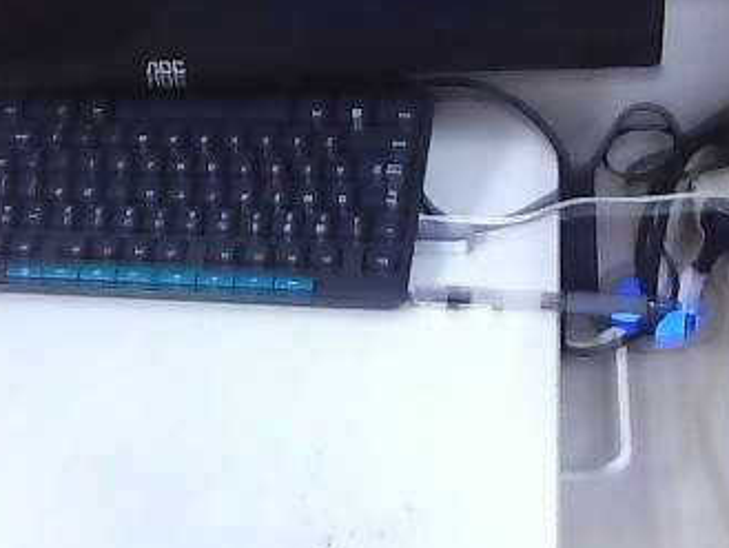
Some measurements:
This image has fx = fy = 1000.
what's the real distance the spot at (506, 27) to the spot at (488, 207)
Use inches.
4.3 in
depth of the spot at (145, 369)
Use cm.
53.0 cm
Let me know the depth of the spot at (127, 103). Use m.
0.627 m
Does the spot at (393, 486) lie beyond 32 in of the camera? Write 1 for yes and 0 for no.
0
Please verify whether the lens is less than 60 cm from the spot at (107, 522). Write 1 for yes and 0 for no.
1
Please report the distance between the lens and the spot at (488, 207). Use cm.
58.8 cm
